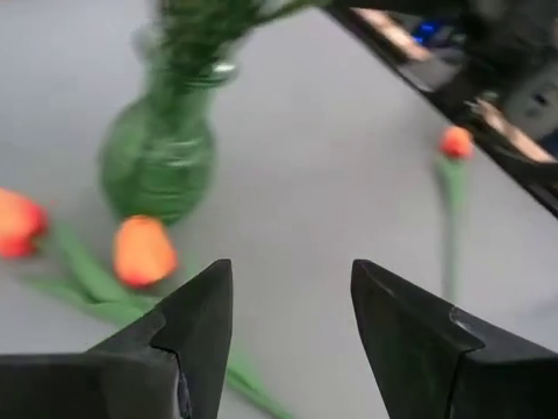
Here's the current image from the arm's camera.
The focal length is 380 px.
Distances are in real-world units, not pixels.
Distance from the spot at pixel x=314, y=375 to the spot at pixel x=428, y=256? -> Approximately 18.4 cm
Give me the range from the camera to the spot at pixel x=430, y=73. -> Approximately 59.5 cm
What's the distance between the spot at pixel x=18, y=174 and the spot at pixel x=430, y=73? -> Approximately 57.0 cm
